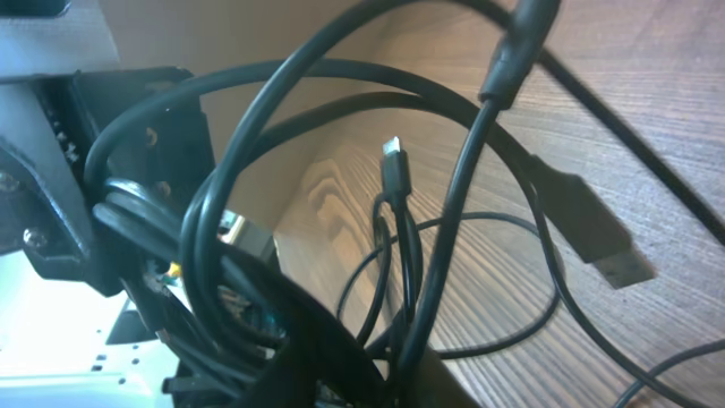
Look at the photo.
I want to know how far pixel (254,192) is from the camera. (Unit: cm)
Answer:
I'd say 84.6 centimeters.
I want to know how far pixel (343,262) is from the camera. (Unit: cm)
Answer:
I'd say 52.2 centimeters.
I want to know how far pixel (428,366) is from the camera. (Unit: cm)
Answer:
I'd say 6.8 centimeters.
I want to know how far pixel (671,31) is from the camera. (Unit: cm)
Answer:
I'd say 25.2 centimeters.
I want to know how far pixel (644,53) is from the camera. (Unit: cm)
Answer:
I'd say 26.2 centimeters.
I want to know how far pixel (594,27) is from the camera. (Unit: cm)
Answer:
I'd say 31.0 centimeters.
